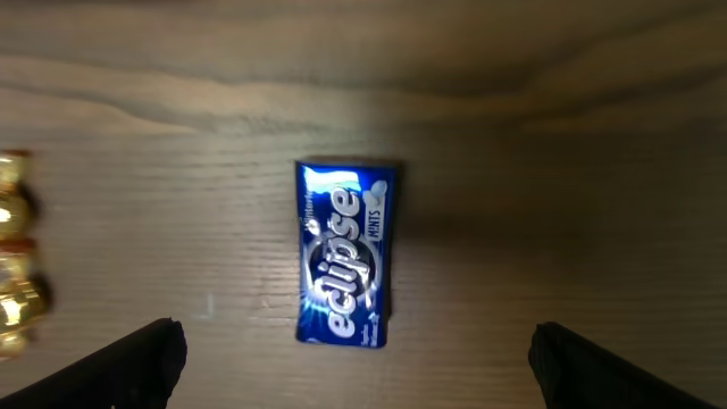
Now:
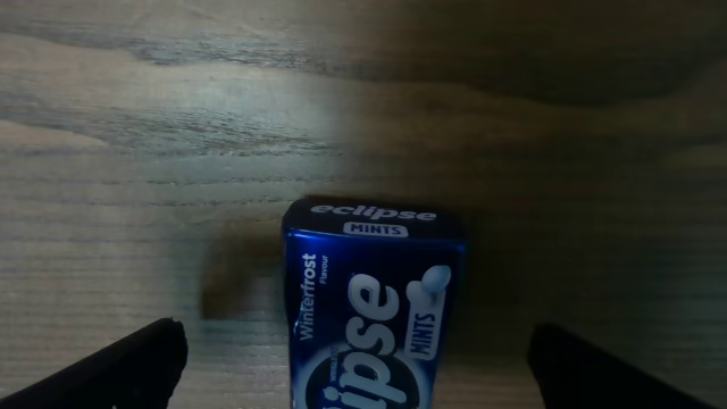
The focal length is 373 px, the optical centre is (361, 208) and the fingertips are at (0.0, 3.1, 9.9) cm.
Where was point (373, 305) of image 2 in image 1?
[345, 206]
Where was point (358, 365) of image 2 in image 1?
[338, 246]
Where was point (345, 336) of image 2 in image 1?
[331, 227]
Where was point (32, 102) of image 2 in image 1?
[159, 108]
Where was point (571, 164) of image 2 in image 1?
[462, 132]
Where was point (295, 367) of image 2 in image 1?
[302, 248]
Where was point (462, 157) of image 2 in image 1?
[398, 130]
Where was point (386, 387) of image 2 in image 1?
[356, 261]
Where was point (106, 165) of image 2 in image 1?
[194, 143]
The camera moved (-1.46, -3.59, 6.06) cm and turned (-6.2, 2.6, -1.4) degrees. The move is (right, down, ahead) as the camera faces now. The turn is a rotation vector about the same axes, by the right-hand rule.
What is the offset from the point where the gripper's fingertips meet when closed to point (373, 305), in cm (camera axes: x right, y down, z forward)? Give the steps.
In image 1: (345, 206)
Lens distortion: small
Corrected for the turn = (345, 206) rotated by (6.2, -2.6, 1.4) degrees = (328, 165)
Disparity in y = 165 - 305 = -140 px
Pixels from centre = 165 - 208 = -43 px
Depth = (focal length × move down - pixels from centre × move ahead) / disparity = (373 × (-3.59) - (-43) × 6.06) / (-140) = (-1339.07 - (-260.58)) / (-140) = -1078.49 / (-140) = 7.7 cm
Right of the camera = (x - centre x) × depth / focal length = (373 - 361) × 7.7 / 373 = 0.2 cm
Down from the camera = (y - centre y) × depth / focal length = (305 - 208) × 7.7 / 373 = 2.0 cm
From the fingertips = (right, down, depth) - fingertips = (0.2, 2.0, 7.7) - (0.0, 3.1, 9.9) = (0.2, -1.1, -2.2) cm
Would closing now pinch that exact spot? no
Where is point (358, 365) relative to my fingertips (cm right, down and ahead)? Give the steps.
In image 1: (338, 246)
Lens distortion: small
Corrected for the turn = (338, 246) rotated by (6.2, -2.6, 1.4) degrees = (321, 205)
Disparity in y = 205 - 365 = -160 px
Pixels from centre = 205 - 208 = -3 px
Depth = (focal length × move down - pixels from centre × move ahead) / disparity = (373 × (-3.59) - (-3) × 6.06) / (-160) = (-1339.07 - (-18.18)) / (-160) = -1320.89 / (-160) = 8.3 cm
Right of the camera = (x - centre x) × depth / focal length = (358 - 361) × 8.3 / 373 = -0.1 cm
Down from the camera = (y - centre y) × depth / focal length = (365 - 208) × 8.3 / 373 = 3.5 cm
From the fingertips = (right, down, depth) - fingertips = (-0.1, 3.5, 8.3) - (0.0, 3.1, 9.9) = (-0.1, 0.4, -1.6) cm
Would closing now pinch that exact spot? yes
